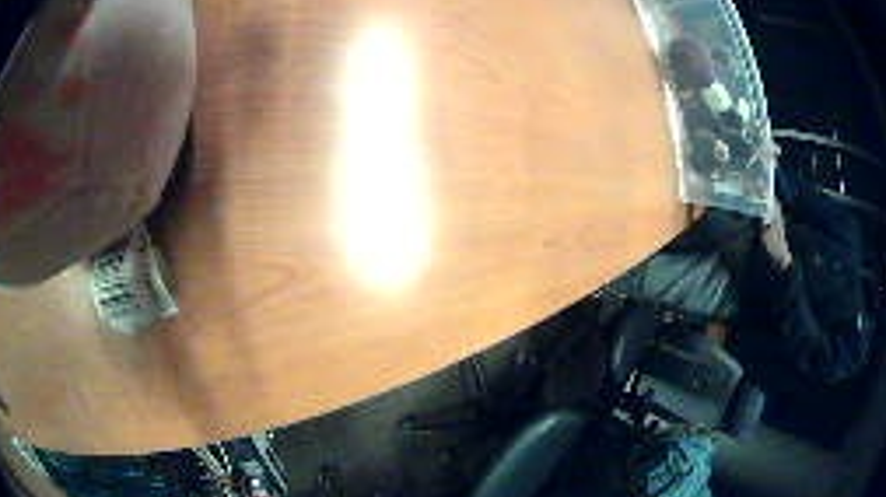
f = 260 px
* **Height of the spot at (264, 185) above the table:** 0.0 inches
